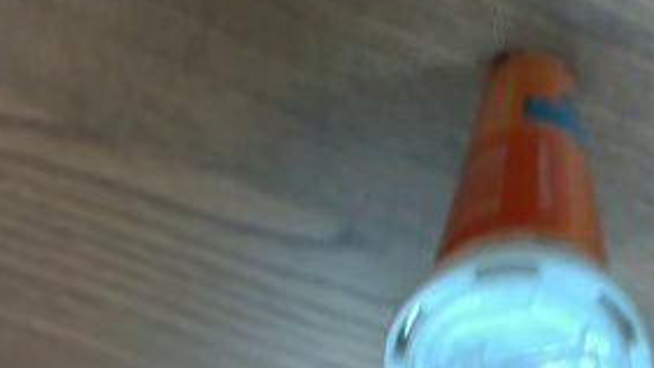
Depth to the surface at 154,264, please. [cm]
About 26.7cm.
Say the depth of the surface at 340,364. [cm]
About 26.3cm.
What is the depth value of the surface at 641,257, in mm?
About 221mm.
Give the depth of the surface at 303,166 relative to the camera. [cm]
About 24.0cm.
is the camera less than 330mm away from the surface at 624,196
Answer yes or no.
Yes.
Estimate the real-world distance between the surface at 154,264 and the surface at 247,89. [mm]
About 71mm.
